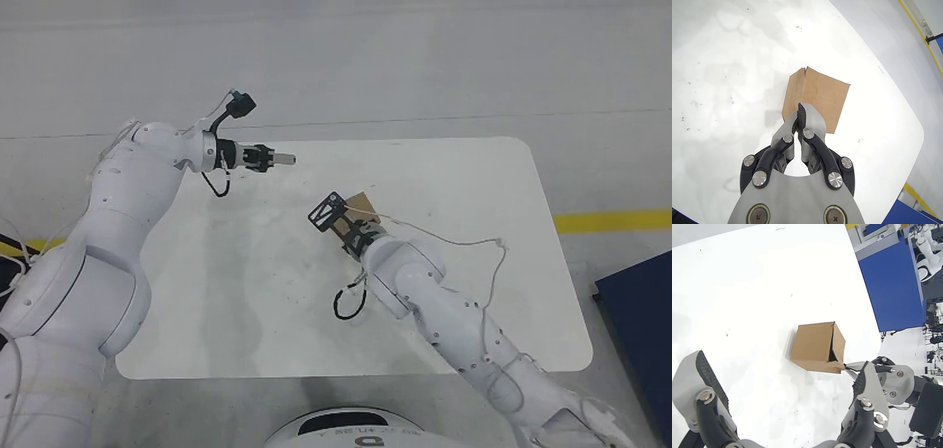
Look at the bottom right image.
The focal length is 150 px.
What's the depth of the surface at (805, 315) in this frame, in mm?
About 375 mm
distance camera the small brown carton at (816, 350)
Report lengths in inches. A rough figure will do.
About 11 in
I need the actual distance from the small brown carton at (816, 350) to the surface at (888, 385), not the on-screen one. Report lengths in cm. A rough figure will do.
About 14 cm
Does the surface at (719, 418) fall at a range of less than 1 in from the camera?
No
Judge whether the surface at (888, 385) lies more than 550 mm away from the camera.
No
